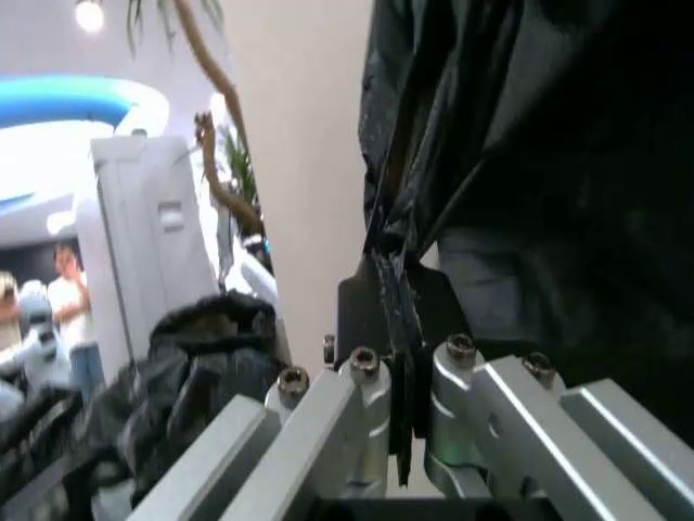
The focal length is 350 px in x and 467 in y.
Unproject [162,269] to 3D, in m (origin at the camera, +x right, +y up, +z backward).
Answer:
(-0.582, -0.018, -1.129)

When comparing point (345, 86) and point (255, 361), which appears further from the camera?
point (255, 361)

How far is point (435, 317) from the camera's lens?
0.105 meters

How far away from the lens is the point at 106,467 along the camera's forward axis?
1.591 ft

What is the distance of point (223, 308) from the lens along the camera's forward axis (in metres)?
1.078

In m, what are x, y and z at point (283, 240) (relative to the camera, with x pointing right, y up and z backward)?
(-0.108, 0.029, -0.638)

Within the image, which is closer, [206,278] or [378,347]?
[378,347]

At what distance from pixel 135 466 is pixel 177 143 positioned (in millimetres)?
958

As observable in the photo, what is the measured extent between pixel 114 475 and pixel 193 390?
0.450 feet

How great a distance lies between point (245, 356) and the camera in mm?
710

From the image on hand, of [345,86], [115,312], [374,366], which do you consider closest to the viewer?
[374,366]

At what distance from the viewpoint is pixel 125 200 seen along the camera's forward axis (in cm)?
110.8

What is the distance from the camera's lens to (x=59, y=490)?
456 millimetres

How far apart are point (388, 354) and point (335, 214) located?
446 mm

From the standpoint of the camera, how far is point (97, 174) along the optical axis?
42.40 inches

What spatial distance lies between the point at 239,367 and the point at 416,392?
0.620m

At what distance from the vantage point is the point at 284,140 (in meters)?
0.600

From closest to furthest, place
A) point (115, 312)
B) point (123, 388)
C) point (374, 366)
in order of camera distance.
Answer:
point (374, 366), point (123, 388), point (115, 312)

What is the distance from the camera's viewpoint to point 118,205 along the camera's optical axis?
109.5cm

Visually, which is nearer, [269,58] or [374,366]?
[374,366]

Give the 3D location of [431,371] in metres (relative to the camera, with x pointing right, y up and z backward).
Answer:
(0.024, -0.022, -0.095)

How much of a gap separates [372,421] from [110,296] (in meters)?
1.264

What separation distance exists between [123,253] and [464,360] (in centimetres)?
121.5
